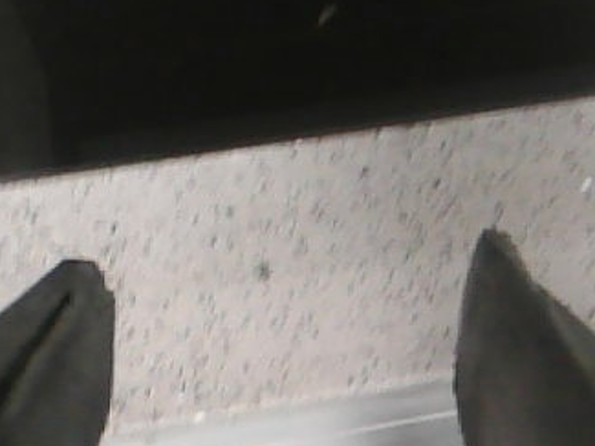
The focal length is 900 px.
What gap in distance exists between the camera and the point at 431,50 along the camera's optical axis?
312mm

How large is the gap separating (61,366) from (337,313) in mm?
192

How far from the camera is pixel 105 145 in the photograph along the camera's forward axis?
298 mm

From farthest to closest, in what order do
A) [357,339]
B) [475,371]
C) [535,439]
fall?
[357,339], [475,371], [535,439]

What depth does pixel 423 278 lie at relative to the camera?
0.960 ft

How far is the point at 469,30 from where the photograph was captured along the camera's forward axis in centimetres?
31.5

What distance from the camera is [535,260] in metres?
0.296

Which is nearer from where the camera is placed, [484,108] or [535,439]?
[535,439]

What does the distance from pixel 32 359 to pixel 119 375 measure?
0.193 m

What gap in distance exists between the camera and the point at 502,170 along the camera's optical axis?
0.304m

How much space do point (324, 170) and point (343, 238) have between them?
24mm

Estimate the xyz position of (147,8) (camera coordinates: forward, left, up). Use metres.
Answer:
(0.313, 0.053, 0.076)

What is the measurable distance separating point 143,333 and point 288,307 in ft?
0.149

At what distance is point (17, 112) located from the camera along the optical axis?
0.301 meters

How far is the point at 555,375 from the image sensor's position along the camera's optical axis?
97 mm

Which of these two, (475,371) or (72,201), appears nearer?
(475,371)

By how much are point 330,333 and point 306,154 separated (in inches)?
2.38

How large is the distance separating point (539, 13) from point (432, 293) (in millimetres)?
110

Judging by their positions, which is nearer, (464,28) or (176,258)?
(176,258)

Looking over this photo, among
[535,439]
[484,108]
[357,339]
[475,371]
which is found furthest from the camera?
[484,108]

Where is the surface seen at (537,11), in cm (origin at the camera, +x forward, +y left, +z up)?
(31.7, -8.7, 7.6)

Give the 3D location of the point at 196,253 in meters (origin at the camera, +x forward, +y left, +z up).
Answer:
(0.292, 0.032, -0.010)

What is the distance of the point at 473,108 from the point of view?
307mm
